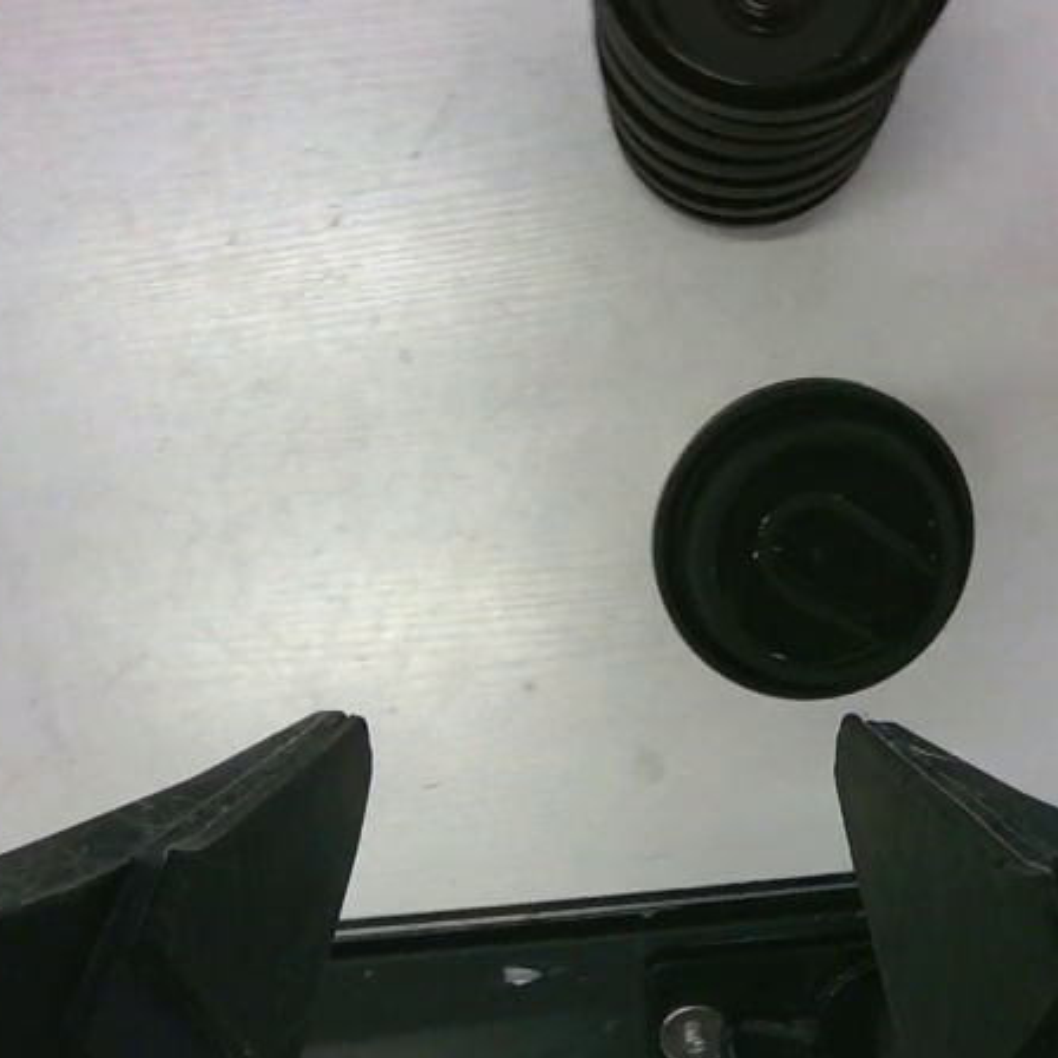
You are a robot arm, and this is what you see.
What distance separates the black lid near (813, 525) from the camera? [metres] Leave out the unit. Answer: 0.244
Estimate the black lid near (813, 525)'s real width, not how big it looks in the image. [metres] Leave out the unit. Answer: 0.086
